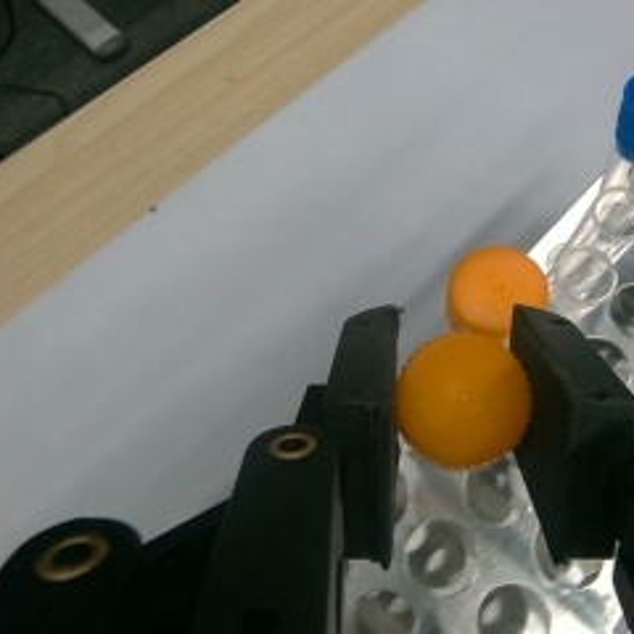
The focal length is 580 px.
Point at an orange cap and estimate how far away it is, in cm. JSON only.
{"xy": [460, 381], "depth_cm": 8.9}
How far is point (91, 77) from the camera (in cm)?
116.0
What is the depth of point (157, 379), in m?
0.243
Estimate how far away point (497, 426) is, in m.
0.089
